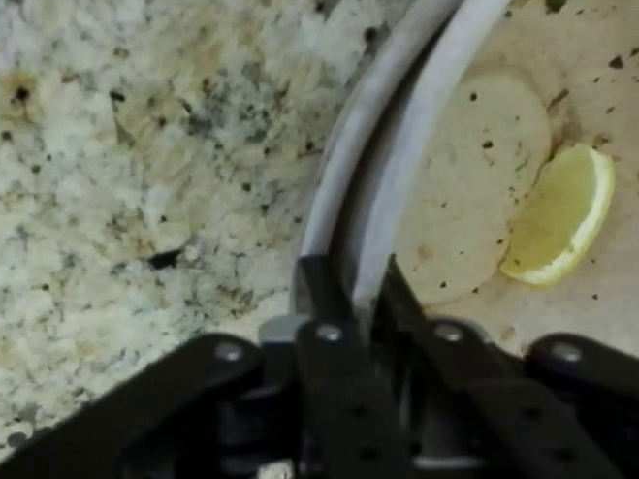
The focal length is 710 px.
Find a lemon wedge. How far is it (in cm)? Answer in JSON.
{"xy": [559, 215], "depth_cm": 26.3}
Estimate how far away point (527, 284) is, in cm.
27.6
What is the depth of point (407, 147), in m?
0.15
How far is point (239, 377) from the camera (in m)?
0.12
